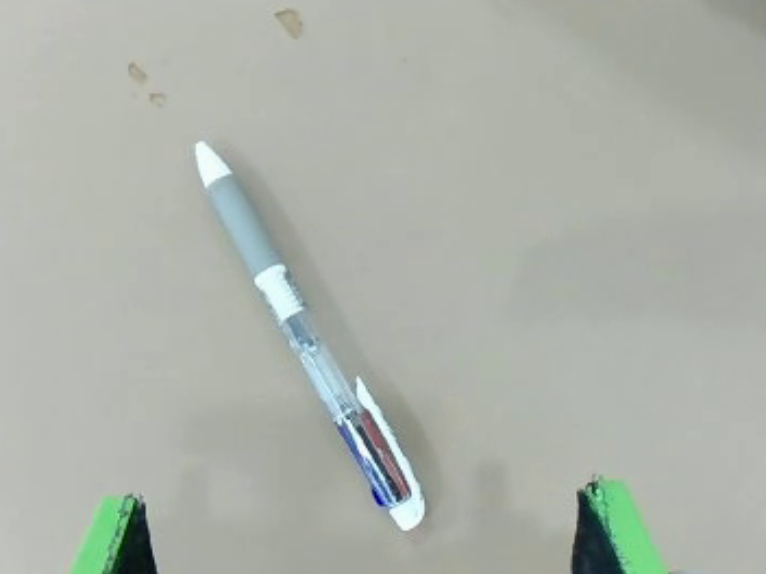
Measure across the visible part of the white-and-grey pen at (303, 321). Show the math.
True span ≈ 13.9 cm
Edges: (203, 142), (416, 523)
Span in the image = √((416 − 203)² + (523 − 142)²) = 436 px
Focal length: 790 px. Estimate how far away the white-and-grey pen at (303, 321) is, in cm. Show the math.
Depth = focal length × true span / span in the image = 790 × 13.9 / 436 = 25.2 cm
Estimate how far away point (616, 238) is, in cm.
23.9
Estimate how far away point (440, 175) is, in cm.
24.9
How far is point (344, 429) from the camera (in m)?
0.237
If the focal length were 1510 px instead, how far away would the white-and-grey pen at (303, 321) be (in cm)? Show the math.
Depth = focal length × true span / span in the image = 1510 × 13.9 / 436 = 48.1 cm
